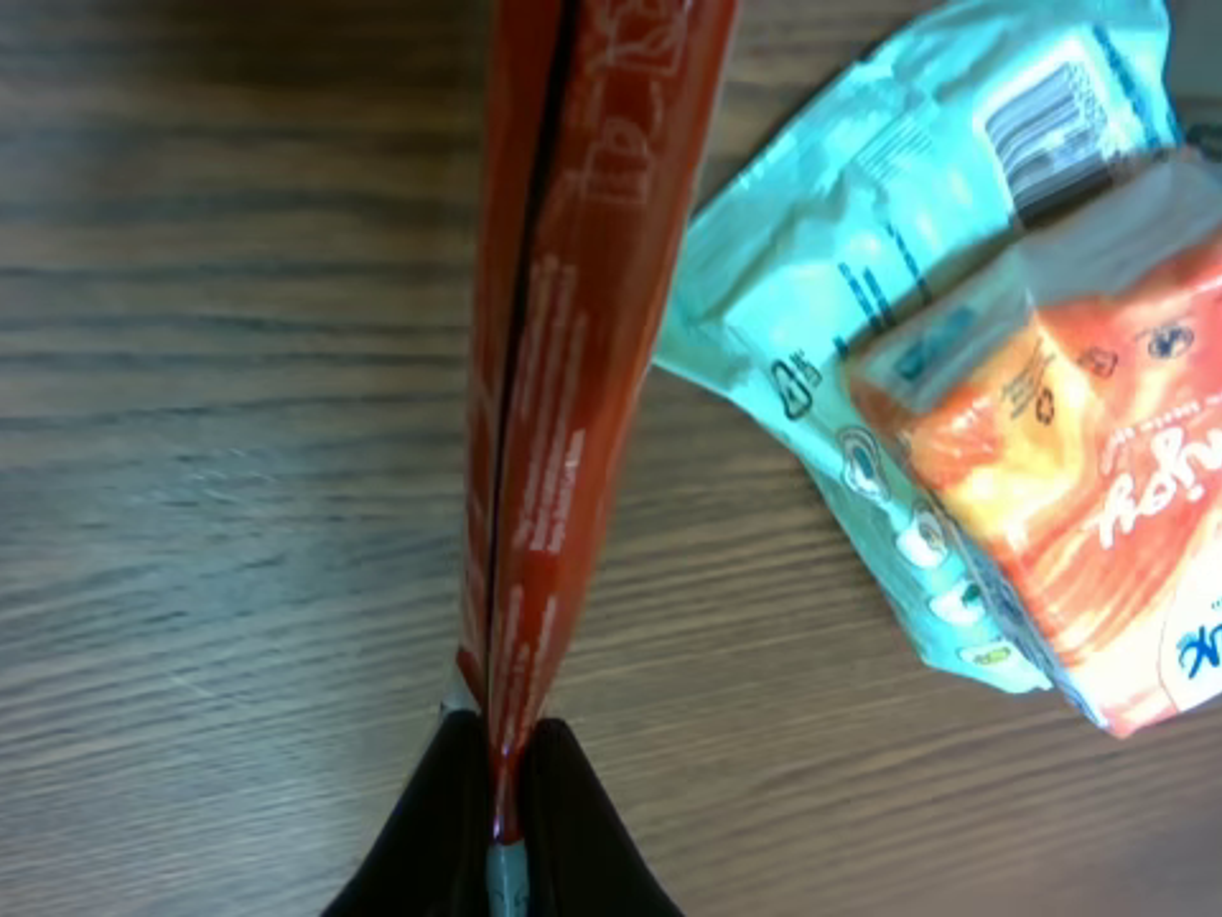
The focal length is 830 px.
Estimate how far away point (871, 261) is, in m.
0.113
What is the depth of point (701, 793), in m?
0.204
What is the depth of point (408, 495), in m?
0.137
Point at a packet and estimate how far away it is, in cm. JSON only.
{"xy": [1103, 396], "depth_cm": 10.1}
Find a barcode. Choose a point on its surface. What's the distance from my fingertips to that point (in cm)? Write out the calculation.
Where the fingertips would meet: pixel (515, 758), depth ≈ 9.5 cm
Barcode: pixel (1047, 126), depth ≈ 10.8 cm
Forward = object depth - fingertip depth = 10.8 - 9.5 = 1.3 cm
Right of the fingertips ≈ 7.0 cm
Down from the fingertips ≈ -7.8 cm
Distance = √(forward² + right² + down²) = √(1.3² + 7.0² + (-7.8)²) = 10.6 cm
